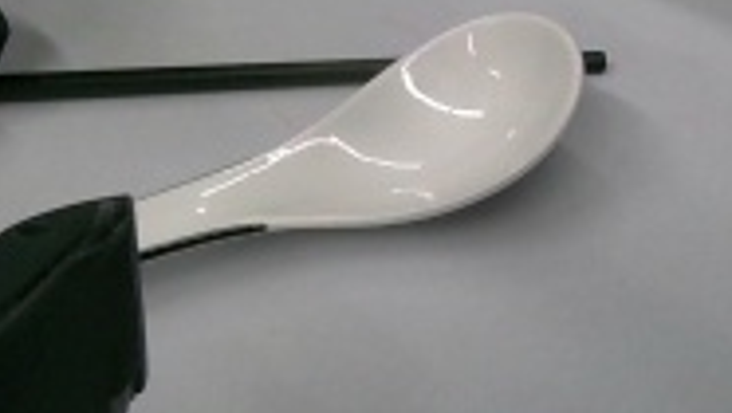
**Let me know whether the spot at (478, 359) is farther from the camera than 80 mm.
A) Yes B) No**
A

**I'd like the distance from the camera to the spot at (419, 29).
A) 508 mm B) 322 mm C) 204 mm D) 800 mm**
C

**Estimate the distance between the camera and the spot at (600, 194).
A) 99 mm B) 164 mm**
B

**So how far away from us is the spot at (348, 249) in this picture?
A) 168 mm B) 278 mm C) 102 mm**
A

